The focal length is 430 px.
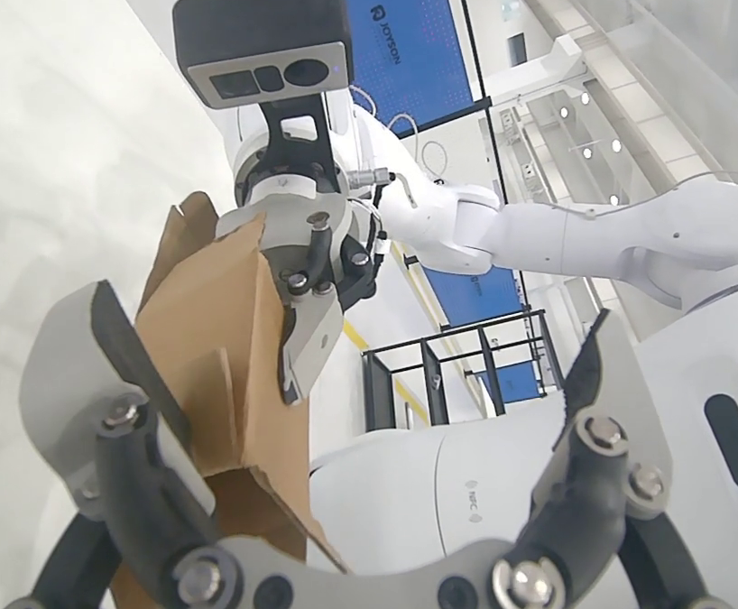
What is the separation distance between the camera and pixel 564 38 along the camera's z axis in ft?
15.956

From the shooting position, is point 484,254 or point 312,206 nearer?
point 312,206

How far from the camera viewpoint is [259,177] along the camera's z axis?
0.256m

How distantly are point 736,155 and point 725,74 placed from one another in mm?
798

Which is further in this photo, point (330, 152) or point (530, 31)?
point (530, 31)

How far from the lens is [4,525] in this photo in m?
0.248

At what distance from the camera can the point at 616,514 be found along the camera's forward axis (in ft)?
0.226

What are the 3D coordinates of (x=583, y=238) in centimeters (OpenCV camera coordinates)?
(24.3, -7.5, 48.2)

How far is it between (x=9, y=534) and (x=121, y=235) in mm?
247

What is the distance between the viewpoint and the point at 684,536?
30.4 centimetres

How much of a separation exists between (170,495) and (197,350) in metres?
0.086

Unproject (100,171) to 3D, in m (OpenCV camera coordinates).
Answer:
(-0.244, -0.121, 0.384)

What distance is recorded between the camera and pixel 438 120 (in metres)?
3.235

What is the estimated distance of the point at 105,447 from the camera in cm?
7.5

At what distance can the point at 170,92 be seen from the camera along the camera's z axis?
50.8cm

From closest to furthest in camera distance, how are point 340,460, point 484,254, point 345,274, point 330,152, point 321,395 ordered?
point 345,274, point 330,152, point 484,254, point 340,460, point 321,395

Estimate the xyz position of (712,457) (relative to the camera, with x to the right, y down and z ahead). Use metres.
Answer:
(0.252, 0.113, 0.306)

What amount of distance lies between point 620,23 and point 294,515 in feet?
20.996

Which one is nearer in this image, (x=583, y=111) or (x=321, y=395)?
(x=321, y=395)

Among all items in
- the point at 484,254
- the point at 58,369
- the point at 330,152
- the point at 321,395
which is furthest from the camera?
the point at 321,395

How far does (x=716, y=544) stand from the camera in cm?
28.8

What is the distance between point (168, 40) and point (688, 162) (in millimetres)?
5029

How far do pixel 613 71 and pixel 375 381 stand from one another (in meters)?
4.738
